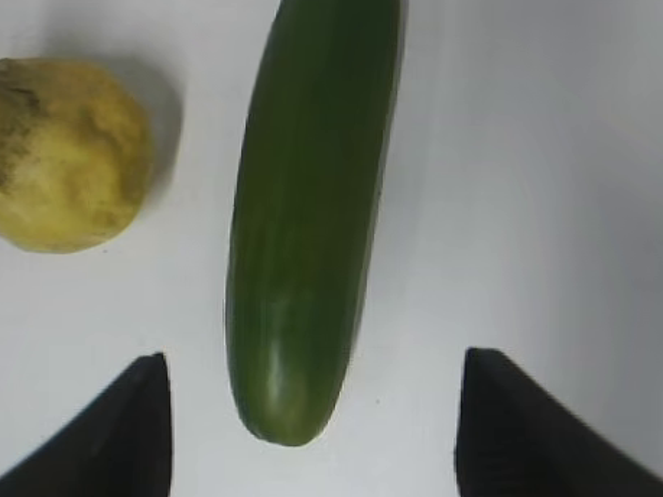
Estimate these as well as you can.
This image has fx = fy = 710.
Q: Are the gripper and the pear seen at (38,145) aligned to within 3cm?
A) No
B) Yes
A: A) No
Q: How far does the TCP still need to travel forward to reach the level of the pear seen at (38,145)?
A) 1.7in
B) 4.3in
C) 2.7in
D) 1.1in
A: B) 4.3in
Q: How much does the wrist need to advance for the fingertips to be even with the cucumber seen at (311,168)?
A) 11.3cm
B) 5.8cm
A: A) 11.3cm
